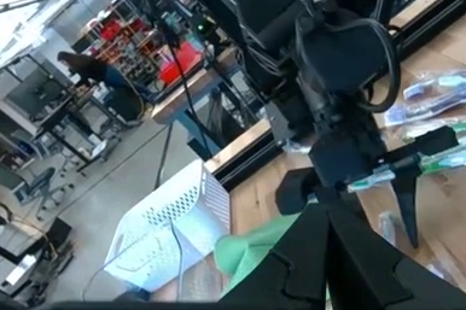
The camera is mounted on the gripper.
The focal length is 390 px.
Is the white perforated basket's width under 16 in?
Answer:
Yep.
Quick one: depth of the white perforated basket?
Answer:
23.1 in.
